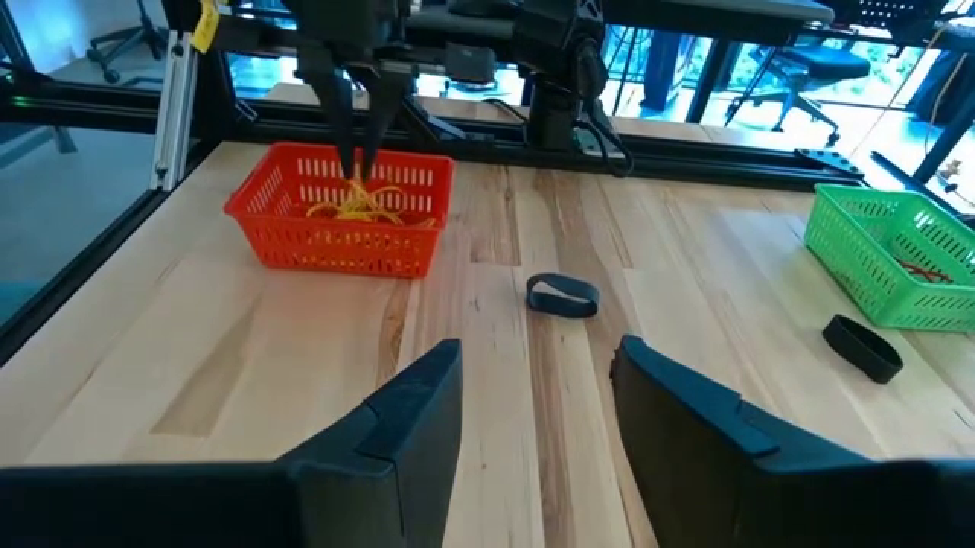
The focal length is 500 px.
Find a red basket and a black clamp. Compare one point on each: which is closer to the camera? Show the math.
Red basket: pixel (296, 180), depth ≈ 42.6 cm
Black clamp: pixel (855, 341), depth ≈ 35.9 cm
Depths: 35.9 < 42.6
Closer: black clamp
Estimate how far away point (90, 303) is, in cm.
33.1
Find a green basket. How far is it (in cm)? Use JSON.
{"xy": [875, 218], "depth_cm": 49.0}
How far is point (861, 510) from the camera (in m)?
0.042
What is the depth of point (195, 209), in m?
0.428
